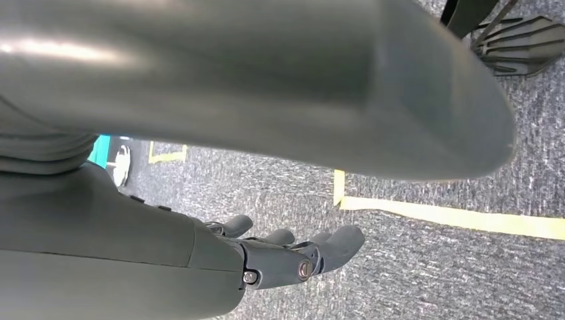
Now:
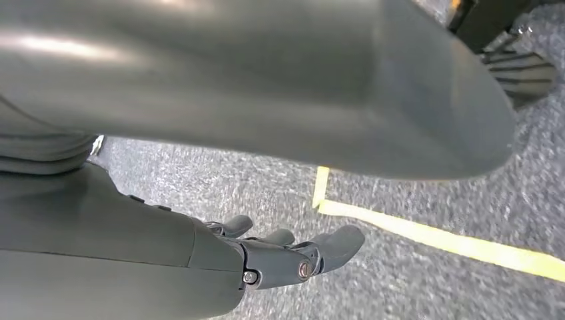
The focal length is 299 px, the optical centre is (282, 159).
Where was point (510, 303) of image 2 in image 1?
[549, 274]
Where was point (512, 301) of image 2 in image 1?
[551, 272]
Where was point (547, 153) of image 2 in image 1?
[563, 116]
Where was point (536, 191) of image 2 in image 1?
[558, 156]
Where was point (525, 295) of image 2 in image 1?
[563, 264]
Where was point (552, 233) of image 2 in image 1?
out of view
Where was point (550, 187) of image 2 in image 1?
out of view
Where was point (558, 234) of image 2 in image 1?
out of view
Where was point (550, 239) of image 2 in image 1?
out of view
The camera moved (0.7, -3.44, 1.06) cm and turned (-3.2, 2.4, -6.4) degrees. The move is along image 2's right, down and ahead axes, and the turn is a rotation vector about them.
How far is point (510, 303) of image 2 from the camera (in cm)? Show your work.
Same point in image 1: (549, 274)
Lens distortion: small
With the camera's turn undone = (549, 274) rotated by (3.2, -2.4, 6.4) degrees = (509, 278)
Disparity in y = 278 - 303 = -25 px
Pixels from centre = 278 - 159 = 119 px
Depth = (focal length × move down - pixels from centre × move ahead) / disparity = (299 × (-3.44) - 119 × 1.06) / (-25) = (-1028.56 - 126.14) / (-25) = -1154.7 / (-25) = 46.2 cm
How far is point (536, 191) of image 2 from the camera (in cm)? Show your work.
Same point in image 1: (558, 156)
Lens distortion: small
With the camera's turn undone = (558, 156) rotated by (3.2, -2.4, 6.4) degrees = (535, 169)
Disparity in y = 169 - 191 = -22 px
Pixels from centre = 169 - 159 = 10 px
Depth = (focal length × move down - pixels from centre × move ahead) / disparity = (299 × (-3.44) - 10 × 1.06) / (-22) = (-1028.56 - 10.6) / (-22) = -1039.16 / (-22) = 47.2 cm
